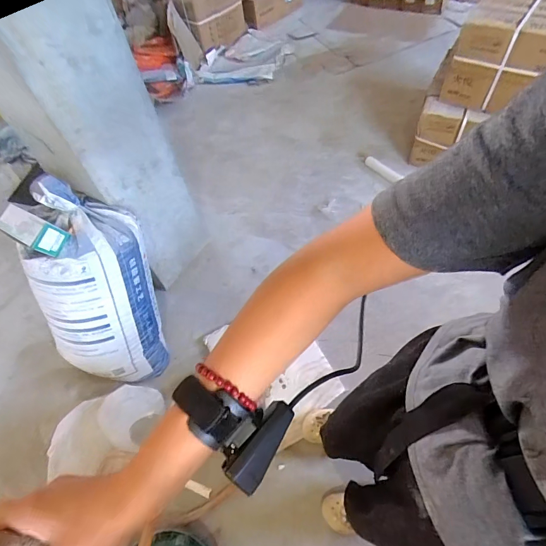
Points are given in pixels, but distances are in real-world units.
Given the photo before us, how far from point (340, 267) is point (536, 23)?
5.058 ft

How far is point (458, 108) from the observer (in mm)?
1498

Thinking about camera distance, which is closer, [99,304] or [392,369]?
[392,369]

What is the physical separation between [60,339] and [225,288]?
657 millimetres

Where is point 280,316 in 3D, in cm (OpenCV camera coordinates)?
(0.6, 3.3, 28.0)

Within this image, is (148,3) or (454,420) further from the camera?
(148,3)

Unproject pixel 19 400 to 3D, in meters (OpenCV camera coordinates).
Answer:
(-0.988, 0.496, 1.418)

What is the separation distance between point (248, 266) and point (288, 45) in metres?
1.664

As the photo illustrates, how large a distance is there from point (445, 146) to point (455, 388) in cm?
149.9

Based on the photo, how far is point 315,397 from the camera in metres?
1.261

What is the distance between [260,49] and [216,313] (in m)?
1.864

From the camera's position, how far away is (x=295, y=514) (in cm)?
109.8

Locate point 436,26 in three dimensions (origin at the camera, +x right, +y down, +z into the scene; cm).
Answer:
(104.2, -156.4, 231.2)

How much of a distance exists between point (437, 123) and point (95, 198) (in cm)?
135.9

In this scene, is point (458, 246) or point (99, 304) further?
point (99, 304)

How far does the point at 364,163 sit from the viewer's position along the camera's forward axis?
186.5 cm

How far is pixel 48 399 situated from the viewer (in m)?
1.405

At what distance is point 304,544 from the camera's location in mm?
1057

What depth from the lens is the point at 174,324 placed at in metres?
1.515

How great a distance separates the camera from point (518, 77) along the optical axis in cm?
140.6

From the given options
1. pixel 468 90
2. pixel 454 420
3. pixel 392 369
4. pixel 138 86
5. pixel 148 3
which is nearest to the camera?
pixel 454 420

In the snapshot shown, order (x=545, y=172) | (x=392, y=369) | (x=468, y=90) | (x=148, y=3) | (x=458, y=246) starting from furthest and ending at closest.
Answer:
(x=148, y=3) → (x=468, y=90) → (x=392, y=369) → (x=458, y=246) → (x=545, y=172)

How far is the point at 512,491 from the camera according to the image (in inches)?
11.33
